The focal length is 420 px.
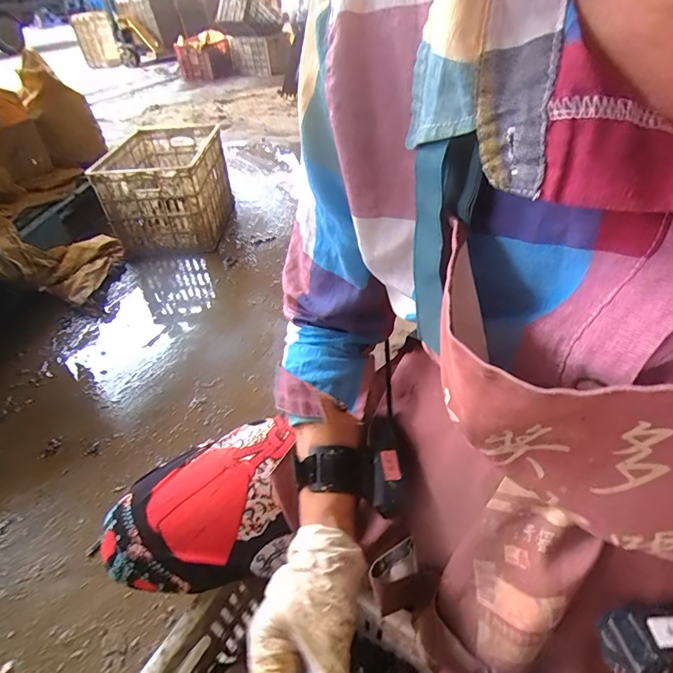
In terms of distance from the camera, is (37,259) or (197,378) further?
(37,259)

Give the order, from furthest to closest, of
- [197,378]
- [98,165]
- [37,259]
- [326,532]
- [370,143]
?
[37,259]
[98,165]
[197,378]
[326,532]
[370,143]

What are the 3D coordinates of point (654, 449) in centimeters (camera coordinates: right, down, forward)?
(13.2, 4.7, 17.2)

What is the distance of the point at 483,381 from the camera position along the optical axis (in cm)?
16.0

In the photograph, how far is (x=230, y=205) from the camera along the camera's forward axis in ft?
5.69

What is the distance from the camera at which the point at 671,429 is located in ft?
0.54

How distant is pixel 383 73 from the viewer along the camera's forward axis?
19.8 centimetres

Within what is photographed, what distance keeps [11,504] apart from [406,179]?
3.271ft

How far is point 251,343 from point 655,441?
1.02 meters

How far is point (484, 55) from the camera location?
0.484ft

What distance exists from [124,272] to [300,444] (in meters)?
1.36

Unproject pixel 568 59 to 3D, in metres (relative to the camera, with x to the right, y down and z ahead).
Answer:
(0.075, -0.089, 0.134)

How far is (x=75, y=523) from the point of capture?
30.52 inches

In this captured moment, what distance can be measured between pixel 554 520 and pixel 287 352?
0.784 feet

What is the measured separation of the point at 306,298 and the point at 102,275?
4.363 ft

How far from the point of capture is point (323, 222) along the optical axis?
0.28 metres

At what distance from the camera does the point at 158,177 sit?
50.85 inches

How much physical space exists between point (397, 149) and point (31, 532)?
0.94m

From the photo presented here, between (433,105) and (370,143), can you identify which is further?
(370,143)

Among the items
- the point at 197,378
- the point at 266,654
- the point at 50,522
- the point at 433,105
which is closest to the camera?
the point at 433,105

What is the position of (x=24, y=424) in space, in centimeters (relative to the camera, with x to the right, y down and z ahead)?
(-71.6, 20.2, 95.3)

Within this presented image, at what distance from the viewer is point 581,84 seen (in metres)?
0.13

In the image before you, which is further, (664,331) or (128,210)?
(128,210)
